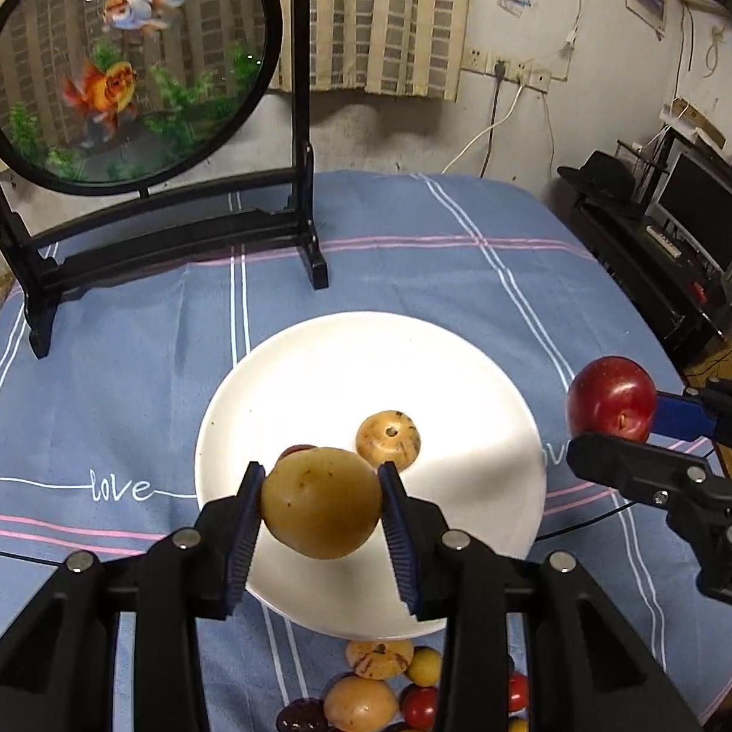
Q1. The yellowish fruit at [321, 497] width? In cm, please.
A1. 3.5 centimetres

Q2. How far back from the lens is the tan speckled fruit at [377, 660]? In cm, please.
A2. 16.6 centimetres

